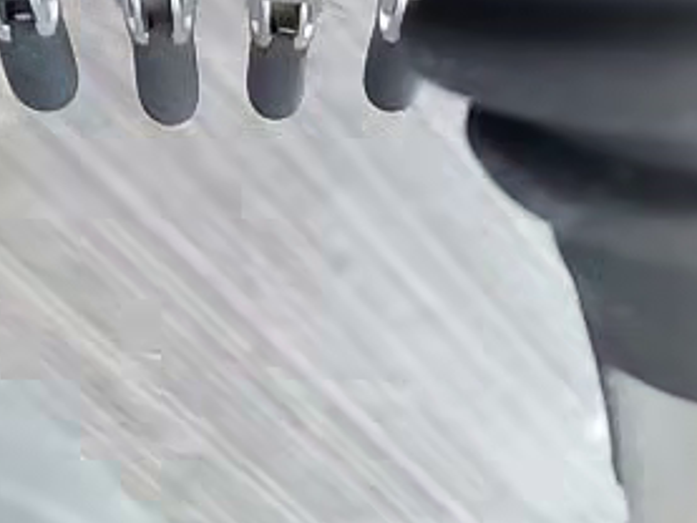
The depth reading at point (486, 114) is 7.7 centimeters.
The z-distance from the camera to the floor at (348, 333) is 77.1 centimeters.
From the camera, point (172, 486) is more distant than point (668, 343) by 62.2 centimeters.
